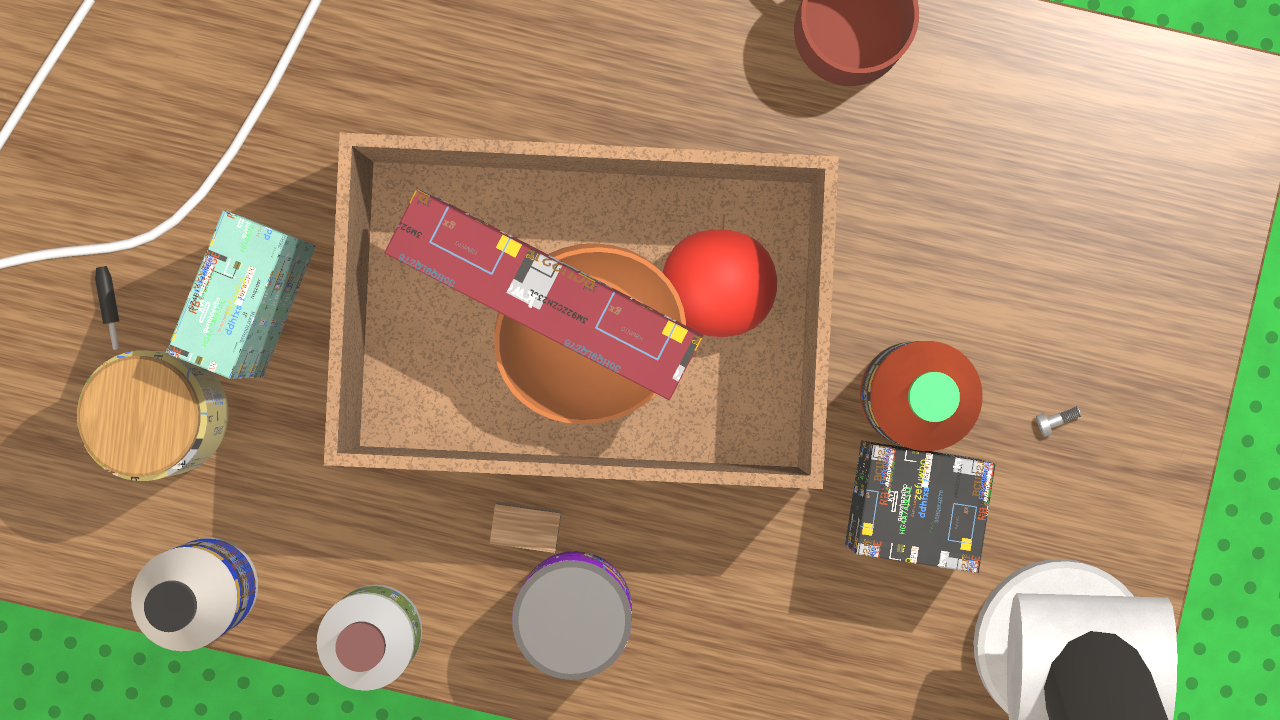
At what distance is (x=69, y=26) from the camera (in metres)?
2.21

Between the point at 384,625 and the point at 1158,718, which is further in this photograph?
the point at 384,625

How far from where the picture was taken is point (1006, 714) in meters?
2.22

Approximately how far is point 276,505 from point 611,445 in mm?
221

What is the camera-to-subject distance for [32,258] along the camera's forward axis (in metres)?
2.21

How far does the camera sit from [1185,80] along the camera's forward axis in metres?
2.22

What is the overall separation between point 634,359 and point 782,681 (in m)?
0.27

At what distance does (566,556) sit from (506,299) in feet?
0.60

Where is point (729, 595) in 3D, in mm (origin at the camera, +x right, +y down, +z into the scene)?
(58, 153, 2221)

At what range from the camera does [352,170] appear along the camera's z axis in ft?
6.77

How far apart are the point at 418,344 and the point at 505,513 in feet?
0.42

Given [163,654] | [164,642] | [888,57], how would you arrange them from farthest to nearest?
[163,654] → [888,57] → [164,642]

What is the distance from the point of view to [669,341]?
2078 mm

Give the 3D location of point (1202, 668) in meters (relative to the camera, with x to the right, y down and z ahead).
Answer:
(0.501, 0.275, 3.042)

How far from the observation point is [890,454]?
2103 millimetres

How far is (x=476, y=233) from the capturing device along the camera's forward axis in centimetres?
207.9
